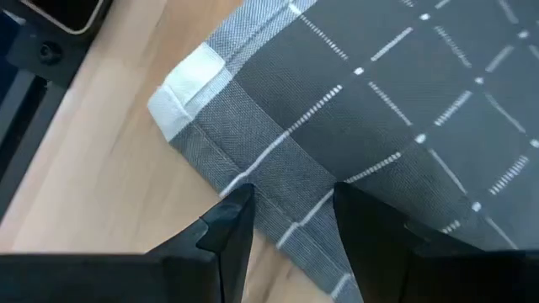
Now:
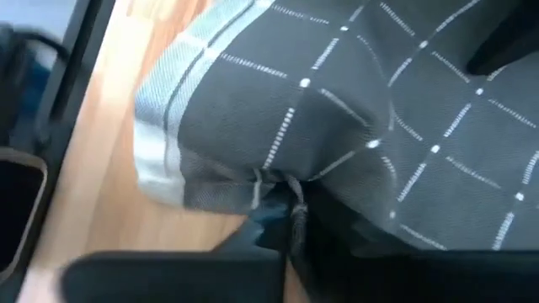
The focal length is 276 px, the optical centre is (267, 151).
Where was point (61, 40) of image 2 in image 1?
out of view
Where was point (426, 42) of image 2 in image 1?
out of view
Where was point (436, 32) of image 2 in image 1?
out of view
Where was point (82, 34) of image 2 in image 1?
out of view
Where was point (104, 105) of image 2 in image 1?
out of view
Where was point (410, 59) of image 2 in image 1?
out of view
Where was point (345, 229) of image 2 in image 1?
on the gripper
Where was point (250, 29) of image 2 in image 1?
out of view
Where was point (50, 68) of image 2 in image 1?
out of view
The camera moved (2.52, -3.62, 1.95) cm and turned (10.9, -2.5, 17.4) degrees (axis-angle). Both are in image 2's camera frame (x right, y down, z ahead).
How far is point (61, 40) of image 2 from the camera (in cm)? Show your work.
Match in image 1: out of view, so can't triangulate
Depth by eye ≈ 10.8 cm
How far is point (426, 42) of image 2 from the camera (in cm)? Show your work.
Match in image 1: out of view, so can't triangulate
Depth by eye ≈ 11.8 cm
